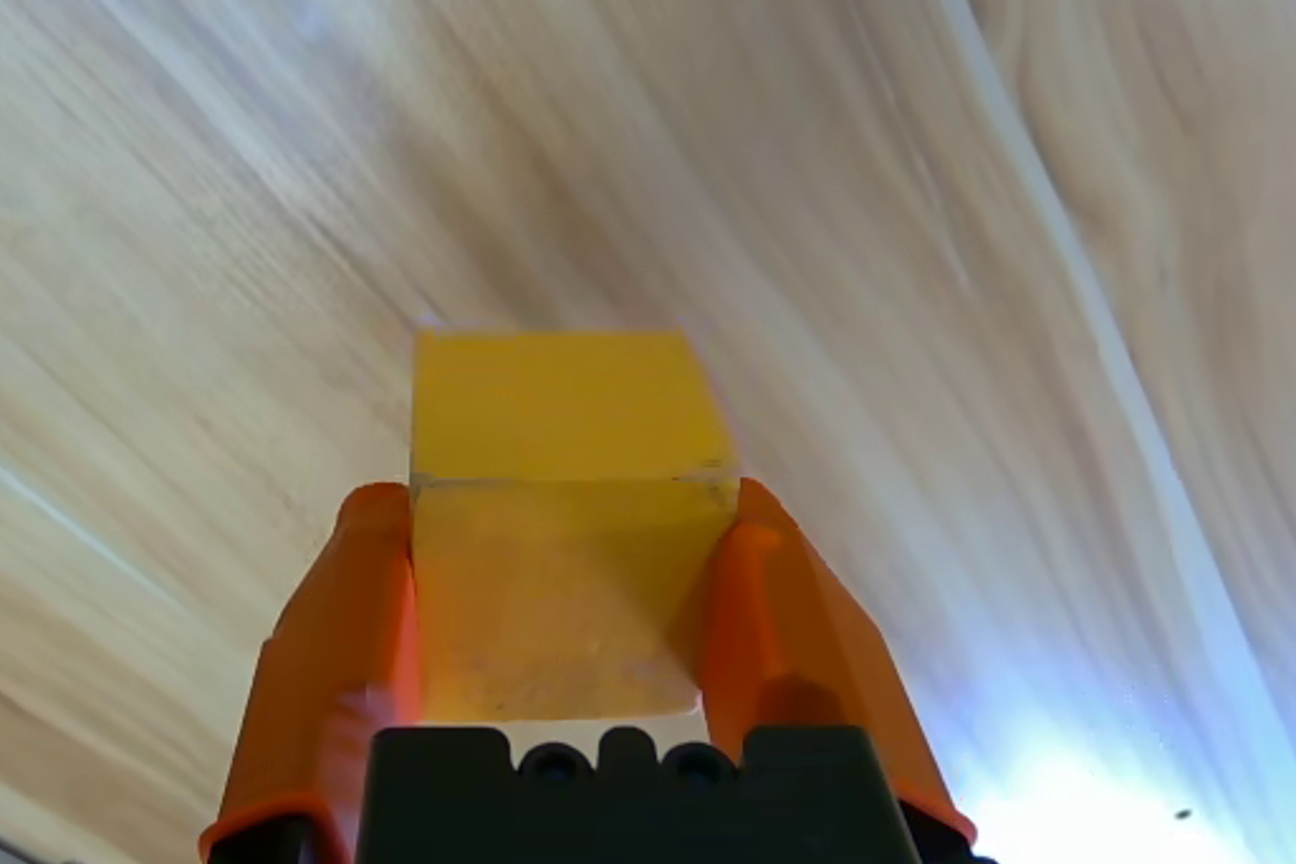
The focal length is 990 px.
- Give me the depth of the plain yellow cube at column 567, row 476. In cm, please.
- 12.3 cm
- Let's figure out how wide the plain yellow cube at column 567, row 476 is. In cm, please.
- 4.0 cm
